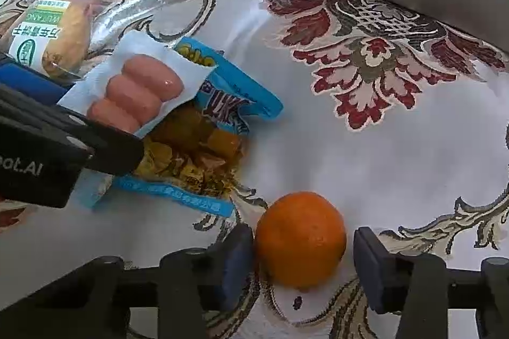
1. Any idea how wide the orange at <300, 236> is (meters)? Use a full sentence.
A grasp on the orange at <300, 236> requires a jaw opening of about 0.036 m.
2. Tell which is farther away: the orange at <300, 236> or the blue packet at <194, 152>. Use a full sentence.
In this photo, of the orange at <300, 236> and the blue packet at <194, 152>, the more distant one is the blue packet.
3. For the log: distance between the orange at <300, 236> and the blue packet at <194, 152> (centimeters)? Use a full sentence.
The real-world distance between the orange at <300, 236> and the blue packet at <194, 152> is approximately 7.7 cm.
